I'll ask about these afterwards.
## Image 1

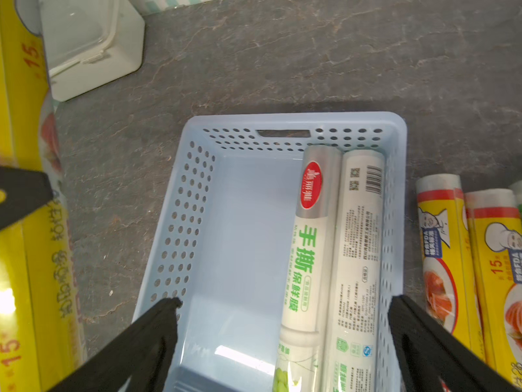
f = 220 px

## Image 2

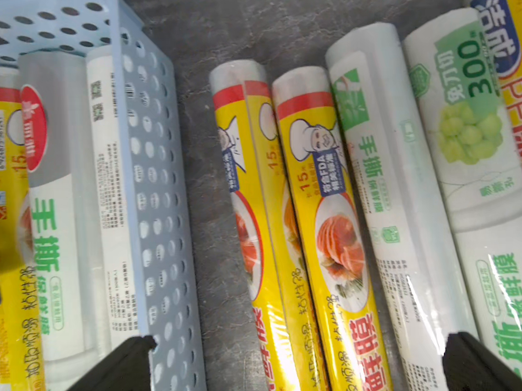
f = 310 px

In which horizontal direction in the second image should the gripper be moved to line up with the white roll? right
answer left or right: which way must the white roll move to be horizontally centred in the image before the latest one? left
